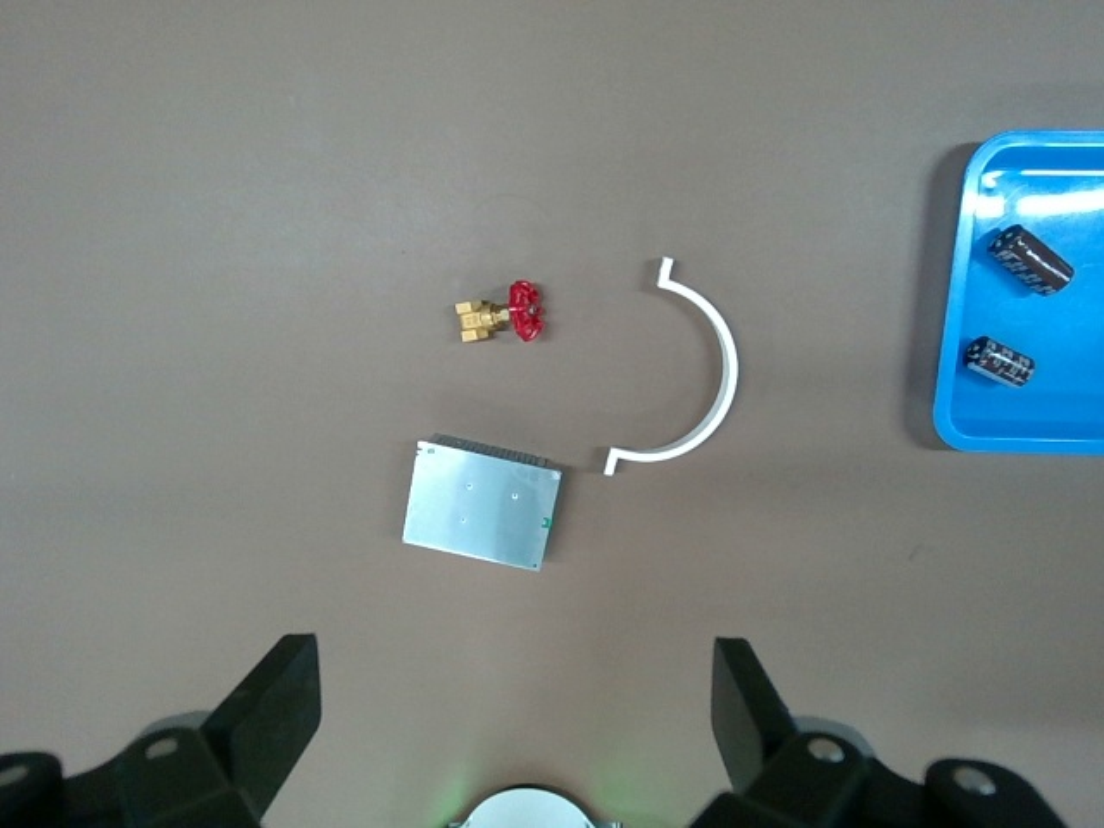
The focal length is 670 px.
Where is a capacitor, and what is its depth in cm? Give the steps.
Location: (994, 361)
Edge pixels: (967, 347), (1029, 378)
Size in pixels = √((1029 − 967)² + (378 − 347)²) = 69 px
Real size ≈ 5.6 cm
Distance from the camera = focal length × real size / size in pixels = 670 × 5.6 / 69 = 54.4 cm
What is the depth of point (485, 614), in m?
0.66
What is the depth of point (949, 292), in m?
0.55
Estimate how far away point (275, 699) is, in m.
0.13
